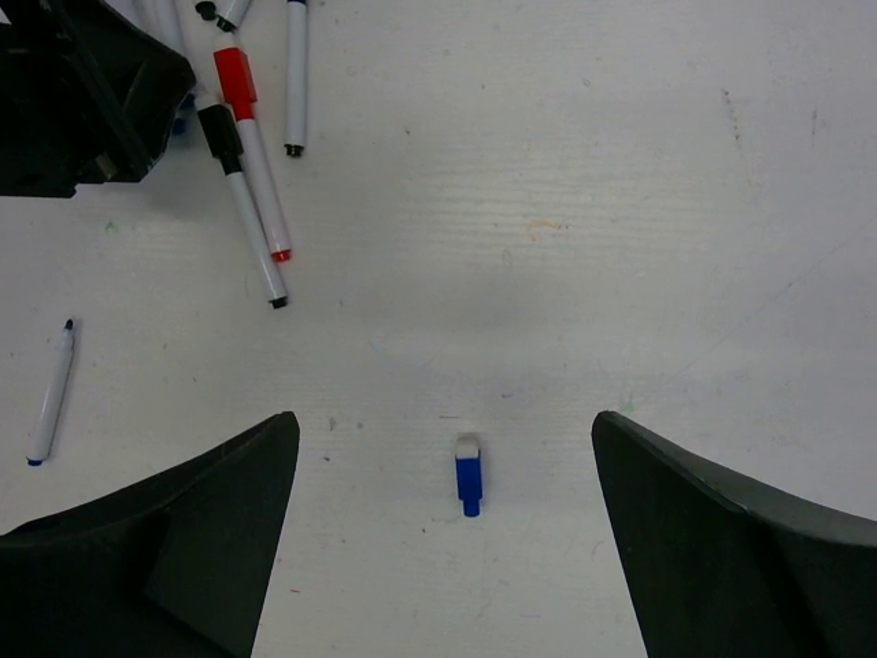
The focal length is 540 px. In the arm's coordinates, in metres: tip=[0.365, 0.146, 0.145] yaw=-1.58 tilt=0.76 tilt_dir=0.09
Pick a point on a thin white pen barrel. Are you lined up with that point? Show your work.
Thin white pen barrel: at (236, 178)
Where the gripper would land if it went straight down: (471, 341)
Error right in the image ≈ -0.118 m
Error up in the image ≈ 0.083 m
Image right, in the arm's axes = (cos(yaw), sin(yaw)) = (cos(-1.58), sin(-1.58)) = (-0.009, -1.000)
Image up, in the arm's axes = (-sin(yaw), cos(yaw)) = (1.000, -0.009)
Move = error right * image right + error up * image up = -0.118 * (-0.009, -1.000) + 0.083 * (1.000, -0.009) = (0.084, 0.117) m
Goal = tip + move = (0.365, 0.146) + (0.084, 0.117) = (0.449, 0.263) m
Distance to move = sqrt(0.084^2 + 0.117^2) = 0.144 m
Lined up (within 0.02 m)? 0.144 >= 0.02, so no
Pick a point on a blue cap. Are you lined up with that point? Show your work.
Blue cap: at (467, 465)
Where the gripper would land if it went straight down: (471, 341)
Error right in the image ≈ -0.001 m
Error up in the image ≈ -0.063 m
Image right, in the arm's axes = (cos(yaw), sin(yaw)) = (cos(-1.58), sin(-1.58)) = (-0.009, -1.000)
Image up, in the arm's axes = (-sin(yaw), cos(yaw)) = (1.000, -0.009)
Move = error right * image right + error up * image up = -0.001 * (-0.009, -1.000) + (-0.063) * (1.000, -0.009) = (-0.063, 0.002) m
Goal = tip + move = (0.365, 0.146) + (-0.063, 0.002) = (0.302, 0.148) m
Distance to move = sqrt((-0.063)^2 + 0.002^2) = 0.063 m
Lined up (within 0.02 m)? 0.063 >= 0.02, so no
